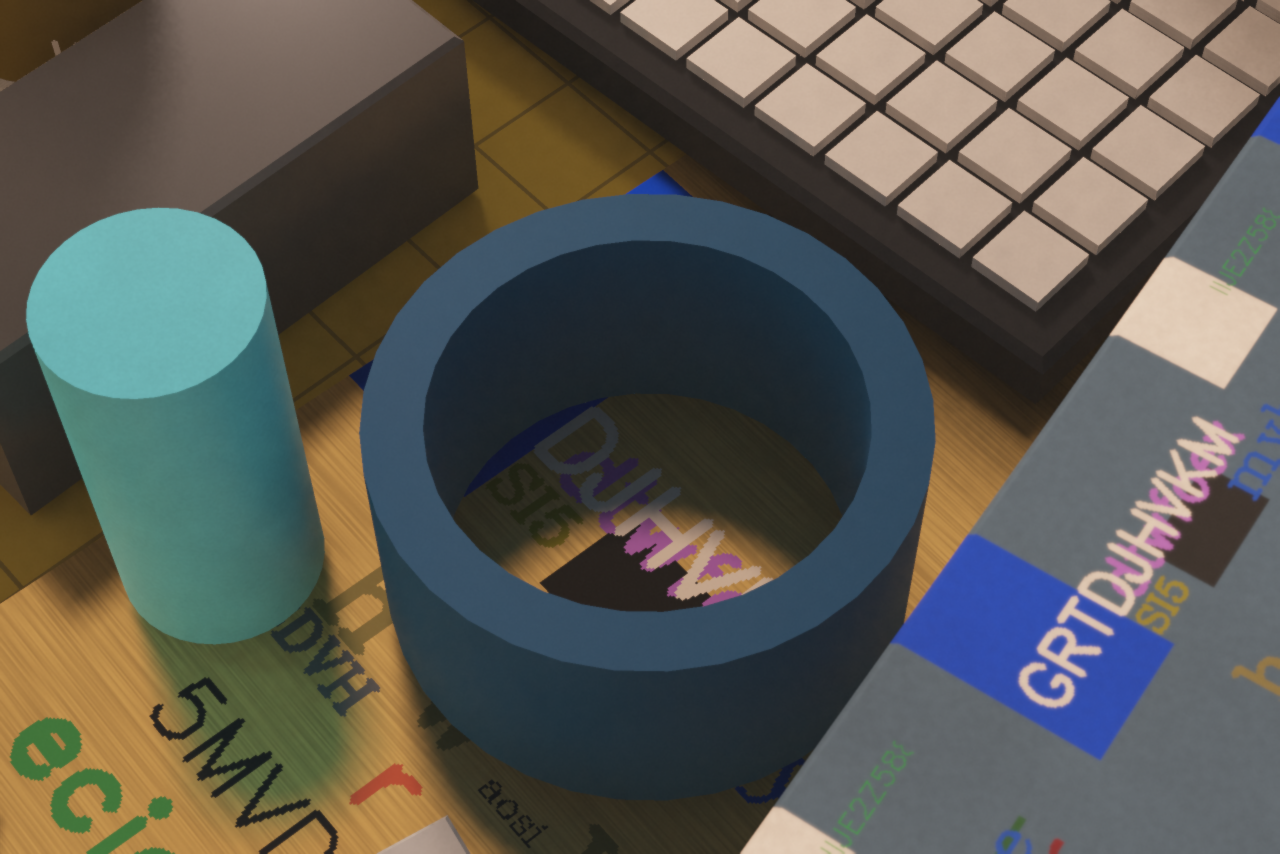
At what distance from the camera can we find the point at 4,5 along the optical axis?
1.530 feet

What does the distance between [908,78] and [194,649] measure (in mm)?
187

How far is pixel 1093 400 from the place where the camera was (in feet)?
0.695

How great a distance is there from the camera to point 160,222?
1.243 feet

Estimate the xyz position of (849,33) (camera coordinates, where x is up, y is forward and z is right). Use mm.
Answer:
(82, 486, 44)

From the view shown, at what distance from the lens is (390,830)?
40.4 centimetres

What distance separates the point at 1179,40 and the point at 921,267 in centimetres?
8.3

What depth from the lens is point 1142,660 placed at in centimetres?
19.7

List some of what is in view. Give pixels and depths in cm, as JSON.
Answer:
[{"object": "cylinder", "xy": [181, 420], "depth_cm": 36.6}]

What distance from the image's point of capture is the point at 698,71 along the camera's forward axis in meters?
0.482

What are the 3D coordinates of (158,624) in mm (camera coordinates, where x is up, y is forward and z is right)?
(-36, 425, -88)

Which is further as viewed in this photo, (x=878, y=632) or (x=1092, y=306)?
(x=1092, y=306)

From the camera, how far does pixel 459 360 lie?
1.353 ft

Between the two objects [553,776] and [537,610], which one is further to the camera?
[553,776]

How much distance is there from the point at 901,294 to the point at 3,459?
0.574 feet

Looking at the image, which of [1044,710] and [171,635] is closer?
[1044,710]

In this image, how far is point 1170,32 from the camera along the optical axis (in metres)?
0.488

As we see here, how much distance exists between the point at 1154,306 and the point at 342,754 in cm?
23.0
